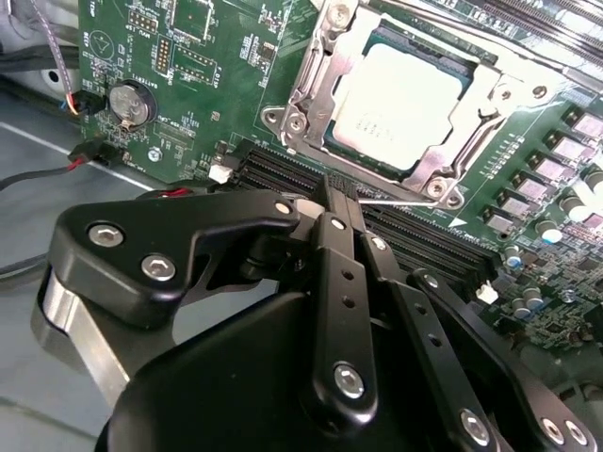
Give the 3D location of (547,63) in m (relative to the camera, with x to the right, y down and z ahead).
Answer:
(0.090, -0.059, 0.134)

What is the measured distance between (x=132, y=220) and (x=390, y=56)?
0.110m

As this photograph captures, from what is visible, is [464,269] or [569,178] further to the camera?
[464,269]

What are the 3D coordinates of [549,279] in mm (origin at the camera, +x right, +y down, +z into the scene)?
(128, 28, 190)

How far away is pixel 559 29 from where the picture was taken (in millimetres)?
128

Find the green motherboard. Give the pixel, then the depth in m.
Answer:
[218, 85], 0.168 m

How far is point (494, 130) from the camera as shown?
0.487 feet

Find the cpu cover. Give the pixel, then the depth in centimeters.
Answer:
(306, 89), 15.4 centimeters

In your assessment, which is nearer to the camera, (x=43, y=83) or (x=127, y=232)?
(x=127, y=232)

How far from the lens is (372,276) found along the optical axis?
0.110 meters

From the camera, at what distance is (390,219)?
18.8 centimetres

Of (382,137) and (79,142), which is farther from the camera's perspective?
(79,142)

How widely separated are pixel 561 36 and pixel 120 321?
16.1 cm

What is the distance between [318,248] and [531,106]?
0.108m

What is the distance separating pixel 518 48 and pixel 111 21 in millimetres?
166

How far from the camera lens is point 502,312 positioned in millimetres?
209

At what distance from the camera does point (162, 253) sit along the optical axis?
0.076 metres

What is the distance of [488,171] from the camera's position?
0.164 meters

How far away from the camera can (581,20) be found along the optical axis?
12.5cm

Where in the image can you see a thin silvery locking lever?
(405,202)
